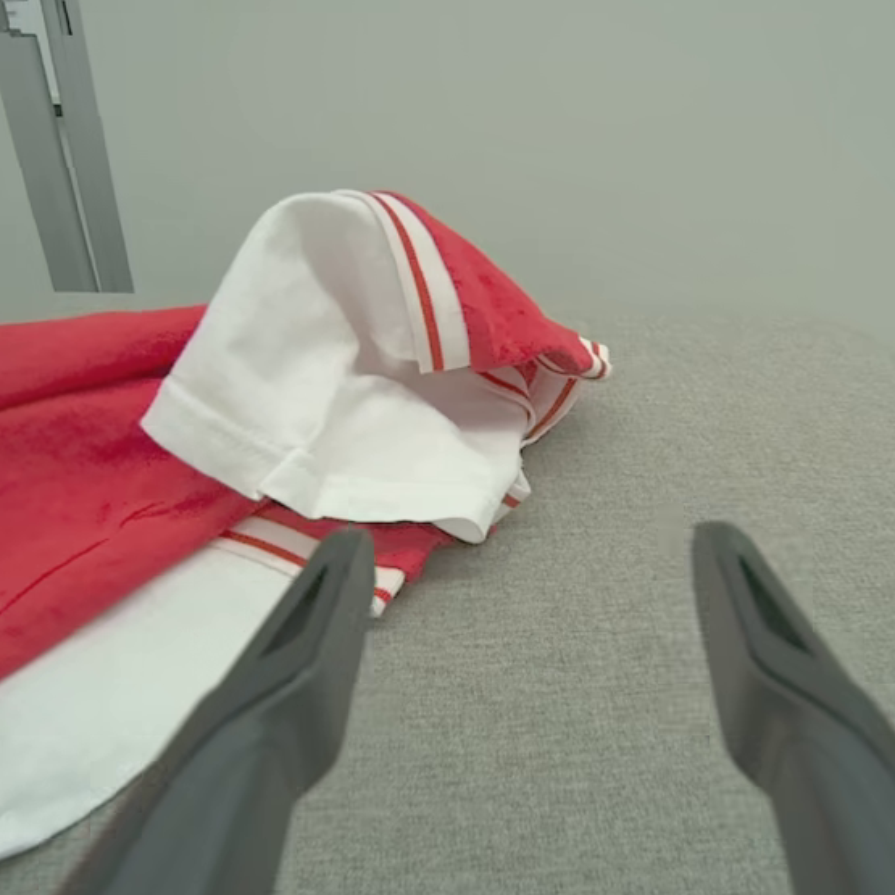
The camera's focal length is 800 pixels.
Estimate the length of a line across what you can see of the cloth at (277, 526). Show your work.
Physical size ~ 20.3 cm
Opposite edges: (75, 822), (469, 246)
Size in pixels = sqrt((469 - 75)**2 + (822 - 246)**2) = 698 px
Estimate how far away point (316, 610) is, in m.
0.092
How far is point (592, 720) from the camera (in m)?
0.223
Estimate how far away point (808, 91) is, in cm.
77.5
